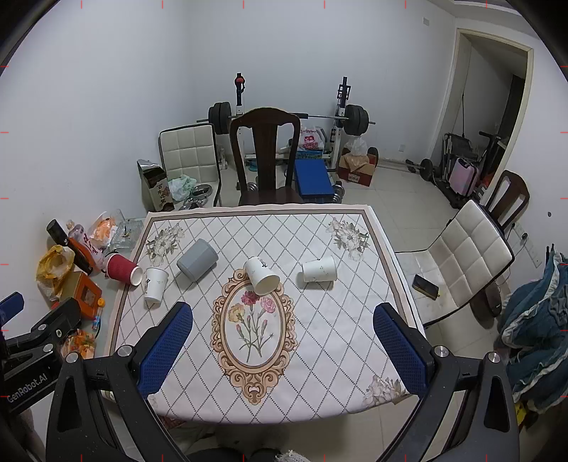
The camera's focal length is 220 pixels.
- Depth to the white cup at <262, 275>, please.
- Estimated at 54.1 cm.
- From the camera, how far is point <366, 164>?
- Around 201.6 cm.
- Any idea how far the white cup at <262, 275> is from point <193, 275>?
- They're about 19.1 cm apart.
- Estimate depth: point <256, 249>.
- Its depth is about 68.2 cm.
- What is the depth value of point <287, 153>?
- 213.4 cm.
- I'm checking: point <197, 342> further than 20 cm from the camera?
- Yes
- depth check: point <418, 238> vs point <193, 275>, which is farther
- That's point <418, 238>.
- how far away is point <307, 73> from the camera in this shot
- About 171.5 cm.
